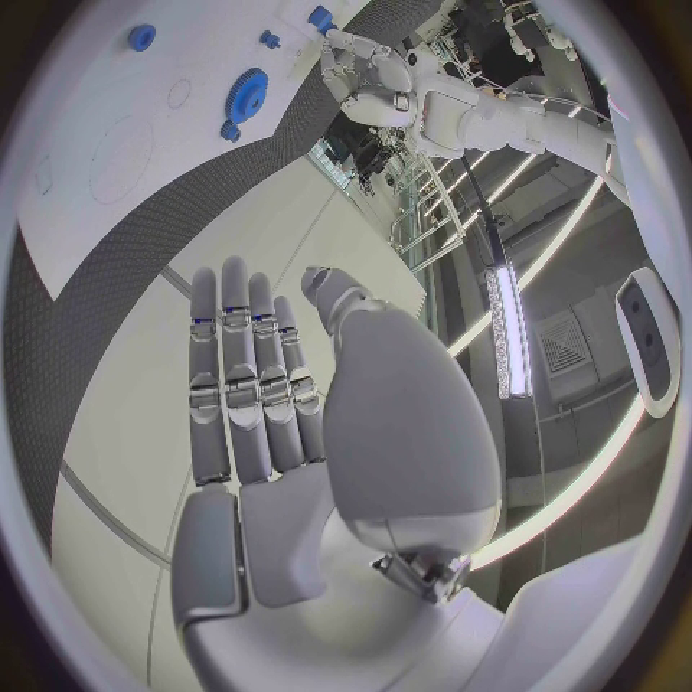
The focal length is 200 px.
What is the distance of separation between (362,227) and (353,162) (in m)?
0.806

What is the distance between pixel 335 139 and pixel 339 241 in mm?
1014

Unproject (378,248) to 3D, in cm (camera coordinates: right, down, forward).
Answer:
(31.4, -65.4, 155.0)

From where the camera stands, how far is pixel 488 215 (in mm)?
571

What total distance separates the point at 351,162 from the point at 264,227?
1.319m

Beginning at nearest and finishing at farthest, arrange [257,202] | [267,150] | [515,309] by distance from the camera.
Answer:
1. [267,150]
2. [515,309]
3. [257,202]

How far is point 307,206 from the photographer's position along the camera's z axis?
1214 millimetres

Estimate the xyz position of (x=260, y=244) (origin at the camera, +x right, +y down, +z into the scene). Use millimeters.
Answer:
(-487, -490, 1059)

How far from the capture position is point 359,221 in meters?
1.431

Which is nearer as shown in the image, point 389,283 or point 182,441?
point 182,441

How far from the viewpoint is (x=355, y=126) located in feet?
4.588

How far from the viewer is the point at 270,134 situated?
28.2 cm

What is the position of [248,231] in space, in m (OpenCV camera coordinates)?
(-0.543, -0.539, 1.000)

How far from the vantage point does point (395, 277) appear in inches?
66.27

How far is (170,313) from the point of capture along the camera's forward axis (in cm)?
69.5

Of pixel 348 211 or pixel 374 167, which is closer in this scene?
pixel 348 211

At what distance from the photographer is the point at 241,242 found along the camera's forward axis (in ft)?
3.218

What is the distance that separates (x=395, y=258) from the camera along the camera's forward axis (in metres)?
1.648

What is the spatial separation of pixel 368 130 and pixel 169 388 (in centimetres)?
222.2

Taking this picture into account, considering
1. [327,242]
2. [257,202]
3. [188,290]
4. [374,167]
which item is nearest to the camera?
[188,290]

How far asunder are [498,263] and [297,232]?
3.734 feet

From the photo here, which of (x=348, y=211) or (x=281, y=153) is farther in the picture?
(x=348, y=211)

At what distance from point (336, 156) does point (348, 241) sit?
3.051 feet
